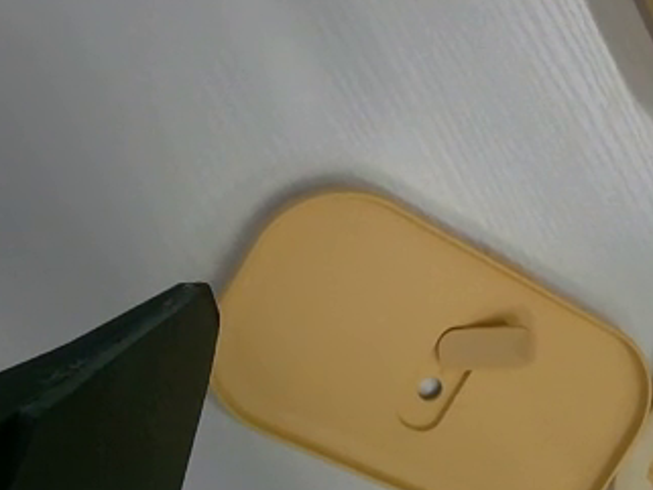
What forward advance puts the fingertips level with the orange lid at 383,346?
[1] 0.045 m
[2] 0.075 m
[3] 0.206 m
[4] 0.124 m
2
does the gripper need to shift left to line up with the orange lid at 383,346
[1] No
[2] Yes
2
